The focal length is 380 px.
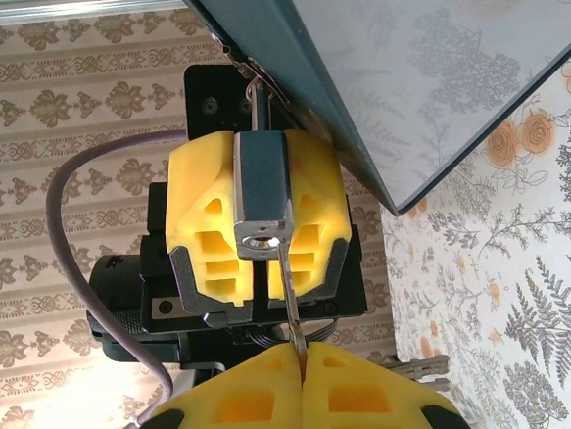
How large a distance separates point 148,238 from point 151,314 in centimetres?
3.4

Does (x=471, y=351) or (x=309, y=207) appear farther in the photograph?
(x=471, y=351)

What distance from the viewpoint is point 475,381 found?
0.384m

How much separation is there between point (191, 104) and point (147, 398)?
70.3 cm

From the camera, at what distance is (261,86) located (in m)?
0.109

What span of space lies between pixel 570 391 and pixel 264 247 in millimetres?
273

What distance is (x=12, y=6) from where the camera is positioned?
68.0 cm

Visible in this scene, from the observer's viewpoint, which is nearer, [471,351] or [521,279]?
[521,279]

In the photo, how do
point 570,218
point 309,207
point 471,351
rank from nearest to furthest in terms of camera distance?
point 309,207 < point 570,218 < point 471,351

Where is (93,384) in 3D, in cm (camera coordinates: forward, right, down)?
(71.9, -36.0, 31.9)

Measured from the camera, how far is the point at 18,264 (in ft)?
2.322

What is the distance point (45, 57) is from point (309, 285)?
78.7cm

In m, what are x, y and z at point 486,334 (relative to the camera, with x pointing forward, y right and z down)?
(0.352, 0.189, 0.113)

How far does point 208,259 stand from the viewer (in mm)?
120

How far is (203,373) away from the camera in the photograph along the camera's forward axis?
0.256 m

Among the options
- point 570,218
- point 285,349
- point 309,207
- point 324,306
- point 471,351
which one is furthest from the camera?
point 471,351

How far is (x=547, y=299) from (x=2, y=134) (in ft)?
2.795

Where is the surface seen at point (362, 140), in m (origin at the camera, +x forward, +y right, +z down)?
(0.100, 0.020, -0.019)

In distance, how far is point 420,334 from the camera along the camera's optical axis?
1.745 ft

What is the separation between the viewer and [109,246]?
714mm

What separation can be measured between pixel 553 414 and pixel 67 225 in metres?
0.753

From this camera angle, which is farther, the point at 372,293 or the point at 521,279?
the point at 372,293

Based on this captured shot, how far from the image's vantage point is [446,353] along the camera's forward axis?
0.451 metres
